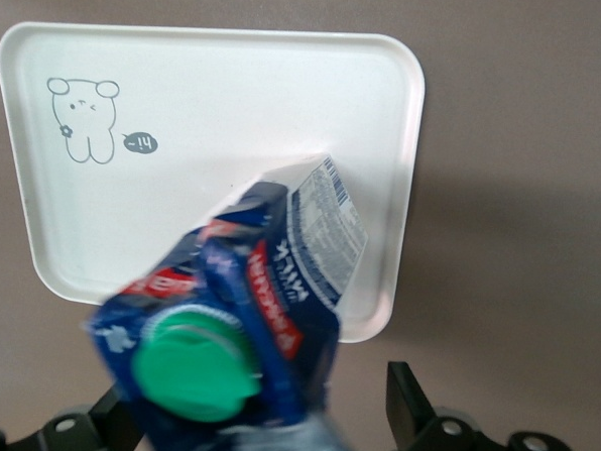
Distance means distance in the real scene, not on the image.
[request] How far are point 590,411 and point 117,111 from each other?
[reply] ~43.1 centimetres
[request] How far are point 133,72 and point 557,159 from each other?
[reply] ~29.9 centimetres
[request] How far are point 5,28 and point 55,25 from each other?
[reply] ~4.6 centimetres
[request] How far back from the lens is point 5,28?
[reply] ~29.4 centimetres
[request] Find the distance between point 557,159 and the camera.
[reply] ~25.1 centimetres
[request] How far away does point 30,393 sit from the point where this was shot?
[reply] ~40.6 centimetres
